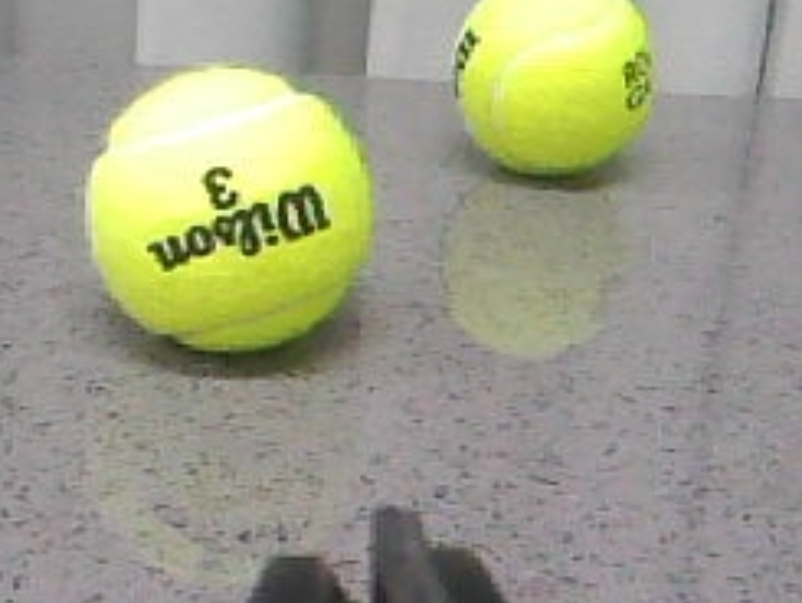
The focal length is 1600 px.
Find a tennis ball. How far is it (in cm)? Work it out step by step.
Pixel: (551, 57)
Endpoints: (456, 72), (649, 72)
Apparent span = 649 - 456 = 193 px
Real span ≈ 6.2 cm
Distance = focal length × real span / apparent span = 1600 × 6.2 / 193 = 51.4 cm
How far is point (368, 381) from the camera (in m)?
0.385
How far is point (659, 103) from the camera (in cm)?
64.7
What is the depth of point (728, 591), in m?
0.304
